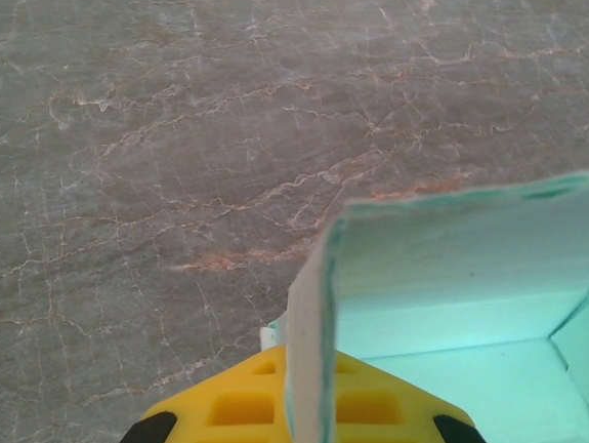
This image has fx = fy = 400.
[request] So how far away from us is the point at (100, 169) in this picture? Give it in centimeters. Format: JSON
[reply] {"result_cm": 22.6}
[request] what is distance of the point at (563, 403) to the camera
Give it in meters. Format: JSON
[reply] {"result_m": 0.179}
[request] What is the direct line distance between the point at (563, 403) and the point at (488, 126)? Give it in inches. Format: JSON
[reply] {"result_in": 6.6}
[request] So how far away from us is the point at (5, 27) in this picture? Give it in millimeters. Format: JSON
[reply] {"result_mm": 265}
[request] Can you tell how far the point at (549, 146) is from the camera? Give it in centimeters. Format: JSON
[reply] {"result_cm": 26.0}
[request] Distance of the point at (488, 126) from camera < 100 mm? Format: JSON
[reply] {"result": false}
